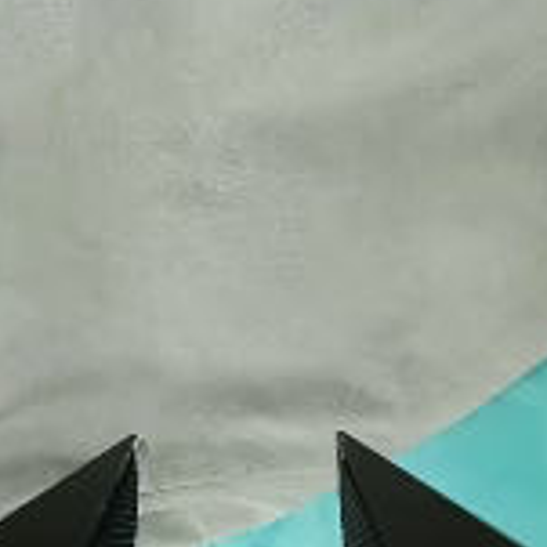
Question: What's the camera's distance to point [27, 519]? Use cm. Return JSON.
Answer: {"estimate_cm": 11.9}

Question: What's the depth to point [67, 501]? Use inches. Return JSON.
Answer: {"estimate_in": 5.0}

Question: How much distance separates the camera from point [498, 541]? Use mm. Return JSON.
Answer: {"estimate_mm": 122}

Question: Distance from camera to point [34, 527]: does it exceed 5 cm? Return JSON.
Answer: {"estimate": true}

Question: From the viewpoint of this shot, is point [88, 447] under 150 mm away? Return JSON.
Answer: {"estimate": false}

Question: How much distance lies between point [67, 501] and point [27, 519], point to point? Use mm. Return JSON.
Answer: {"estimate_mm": 9}

